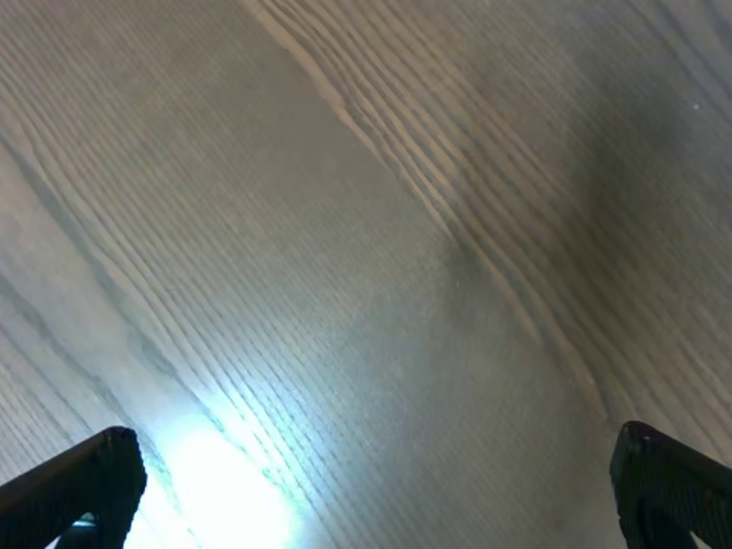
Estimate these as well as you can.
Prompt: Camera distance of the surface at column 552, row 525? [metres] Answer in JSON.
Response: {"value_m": 0.306}

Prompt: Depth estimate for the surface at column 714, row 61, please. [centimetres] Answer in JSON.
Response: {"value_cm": 32.9}

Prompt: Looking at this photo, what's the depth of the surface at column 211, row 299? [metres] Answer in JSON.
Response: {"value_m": 0.324}

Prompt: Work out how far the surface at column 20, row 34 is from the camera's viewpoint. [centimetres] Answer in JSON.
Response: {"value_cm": 34.3}

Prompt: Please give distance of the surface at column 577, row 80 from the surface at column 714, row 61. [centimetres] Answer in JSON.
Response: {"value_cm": 9.3}

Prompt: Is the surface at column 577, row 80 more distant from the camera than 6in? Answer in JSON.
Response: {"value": true}

